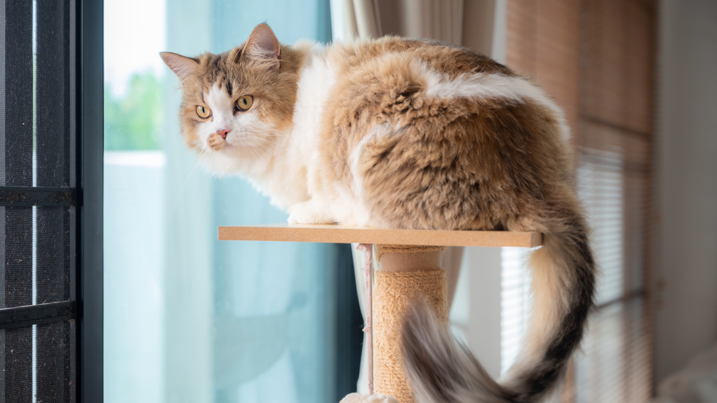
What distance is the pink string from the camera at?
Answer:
63.1 cm
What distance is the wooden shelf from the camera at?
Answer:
54.2 cm
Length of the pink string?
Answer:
17.6 cm
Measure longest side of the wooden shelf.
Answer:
32.4 cm
